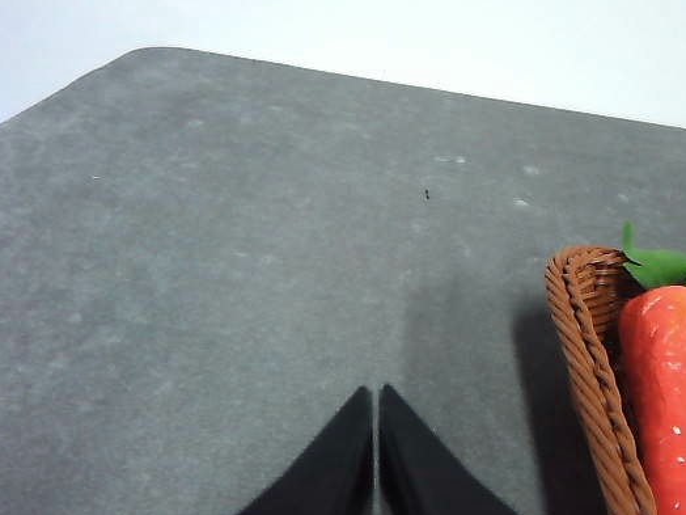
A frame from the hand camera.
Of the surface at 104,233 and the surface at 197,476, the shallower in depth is the surface at 197,476.
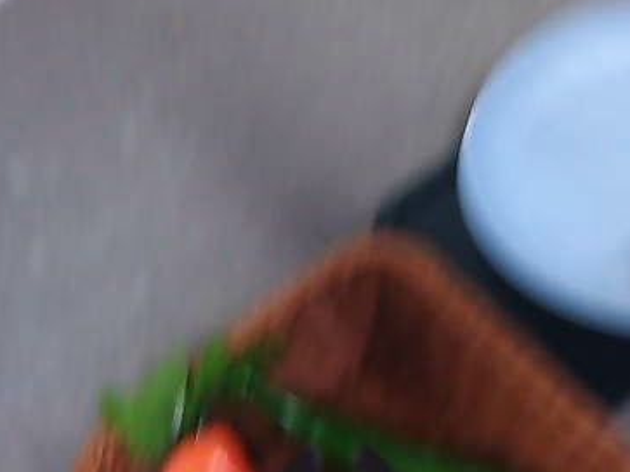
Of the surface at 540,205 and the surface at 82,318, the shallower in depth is the surface at 540,205.
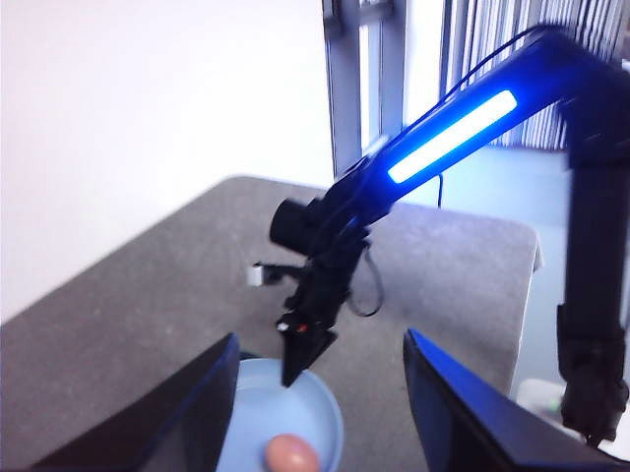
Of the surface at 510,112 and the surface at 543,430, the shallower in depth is the surface at 543,430.
